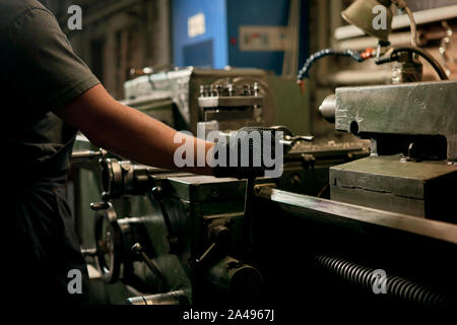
Prompt: What's the span of the machine handwheel at x=108, y=245 along its longest direction in metres? Number only.
Response: 0.21

Prompt: What is the depth value of the machine handwheel at x=108, y=245 in metres? Number only.
Response: 2.11

